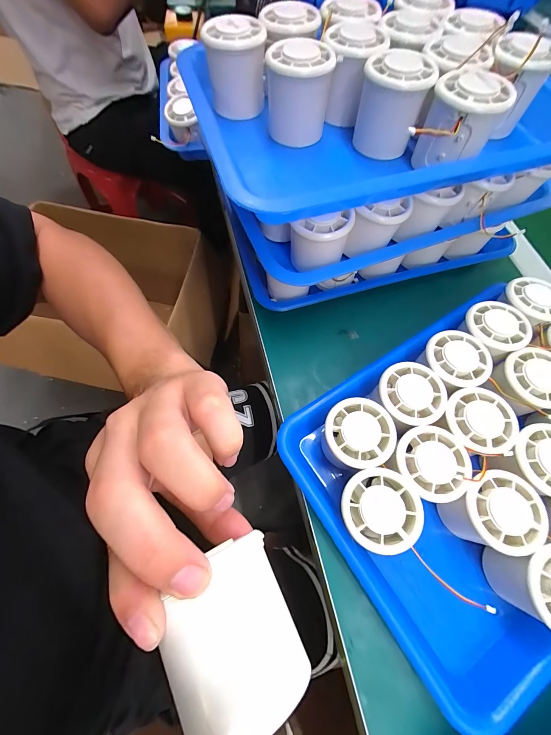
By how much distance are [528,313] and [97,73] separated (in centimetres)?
97.2

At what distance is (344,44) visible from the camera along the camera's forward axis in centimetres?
25.8

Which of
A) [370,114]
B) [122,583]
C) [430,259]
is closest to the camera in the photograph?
[122,583]

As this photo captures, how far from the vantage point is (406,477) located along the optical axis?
0.747ft

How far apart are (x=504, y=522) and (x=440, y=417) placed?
0.084 m

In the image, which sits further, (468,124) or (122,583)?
(468,124)

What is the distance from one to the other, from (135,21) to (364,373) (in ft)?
3.029

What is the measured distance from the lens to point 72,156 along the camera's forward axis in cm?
87.4

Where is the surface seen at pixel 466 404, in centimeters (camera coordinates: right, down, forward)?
(16.4, 3.1, 25.5)

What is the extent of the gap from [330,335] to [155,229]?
73.5 cm

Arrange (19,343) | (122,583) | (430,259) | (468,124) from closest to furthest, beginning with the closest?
(122,583), (468,124), (430,259), (19,343)

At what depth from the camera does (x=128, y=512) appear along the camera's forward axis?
102mm

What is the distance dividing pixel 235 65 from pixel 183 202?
1062 mm

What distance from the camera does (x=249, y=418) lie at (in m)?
0.502

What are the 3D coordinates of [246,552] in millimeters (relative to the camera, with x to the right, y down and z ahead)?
(-13, 81, 130)

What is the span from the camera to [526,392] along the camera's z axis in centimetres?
26.3

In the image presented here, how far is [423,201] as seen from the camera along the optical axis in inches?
10.69

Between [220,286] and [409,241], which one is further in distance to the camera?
[220,286]

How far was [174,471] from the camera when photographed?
11.1 centimetres

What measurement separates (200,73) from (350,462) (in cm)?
37.7

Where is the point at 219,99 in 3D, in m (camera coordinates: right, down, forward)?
(-0.055, -0.262, 0.292)

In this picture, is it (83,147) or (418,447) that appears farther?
(83,147)

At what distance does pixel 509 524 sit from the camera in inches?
8.59
